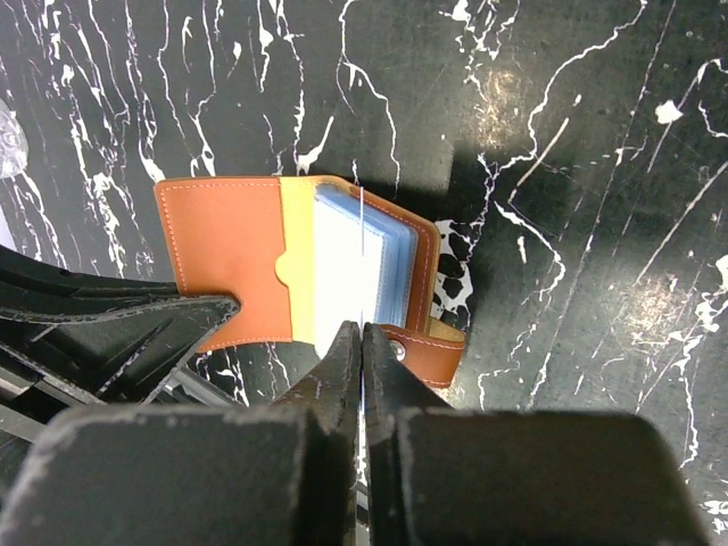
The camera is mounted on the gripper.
- Euclidean distance pixel [205, 19] to pixel [5, 205] (inches): 17
- pixel [337, 129] z-depth (inches): 8
- foreground pick, pixel [5, 205] vs pixel [241, 33]: pixel [241, 33]
- pixel [264, 81] distance to camera (inches): 9
- distance camera to pixel [205, 19] (inches): 9
- lens-to-pixel [410, 305] distance (inches): 7
